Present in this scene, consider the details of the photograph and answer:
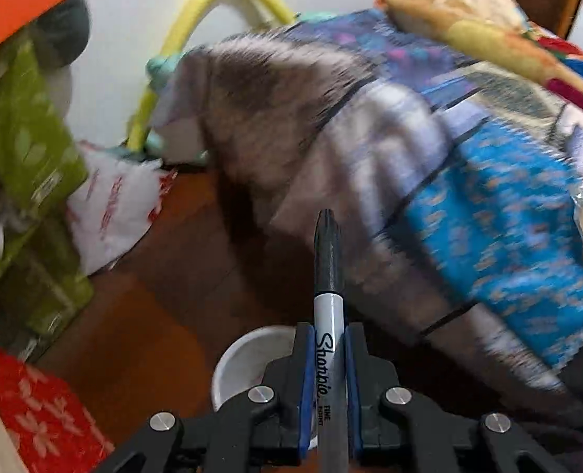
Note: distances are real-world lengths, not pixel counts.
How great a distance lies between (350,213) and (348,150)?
6.3 centimetres

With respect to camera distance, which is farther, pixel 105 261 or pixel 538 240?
pixel 105 261

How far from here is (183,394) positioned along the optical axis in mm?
572

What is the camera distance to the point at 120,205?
2.344 feet

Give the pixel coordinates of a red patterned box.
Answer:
(37, 417)

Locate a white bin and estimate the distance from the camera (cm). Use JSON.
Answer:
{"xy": [252, 365], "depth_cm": 49.6}

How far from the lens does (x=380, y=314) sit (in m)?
0.629

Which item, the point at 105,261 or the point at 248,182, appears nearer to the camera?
the point at 248,182

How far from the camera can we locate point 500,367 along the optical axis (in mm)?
267

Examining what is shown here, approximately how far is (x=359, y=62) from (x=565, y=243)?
29.1 cm

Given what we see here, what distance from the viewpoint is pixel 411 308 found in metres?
0.331

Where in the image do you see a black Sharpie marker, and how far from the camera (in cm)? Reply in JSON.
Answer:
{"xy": [329, 302], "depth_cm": 12.6}

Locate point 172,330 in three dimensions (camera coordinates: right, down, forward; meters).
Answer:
(-0.267, 0.203, 0.656)

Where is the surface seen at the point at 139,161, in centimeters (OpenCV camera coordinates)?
(-47.4, -23.3, 90.1)

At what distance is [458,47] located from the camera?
0.516m

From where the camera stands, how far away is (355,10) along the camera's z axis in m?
1.402

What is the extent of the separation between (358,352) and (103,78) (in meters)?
1.018

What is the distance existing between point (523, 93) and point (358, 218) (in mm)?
381

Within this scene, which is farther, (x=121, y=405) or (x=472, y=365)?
(x=121, y=405)

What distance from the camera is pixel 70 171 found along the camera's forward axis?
0.437 metres
